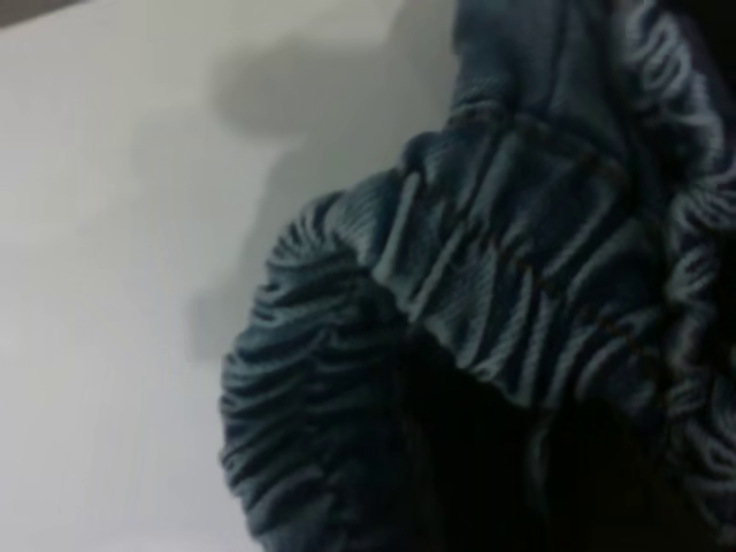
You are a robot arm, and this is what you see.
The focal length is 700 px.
the surface at (217, 208) camera range (cm): 23.5
the surface at (6, 100) depth (cm): 22.7
the surface at (349, 28) to the surface at (143, 108) straight line (cm): 7.2
the surface at (221, 178) depth estimate (cm): 23.4
the surface at (616, 449) depth estimate (cm): 10.5
range to the surface at (143, 108) (cm): 22.9
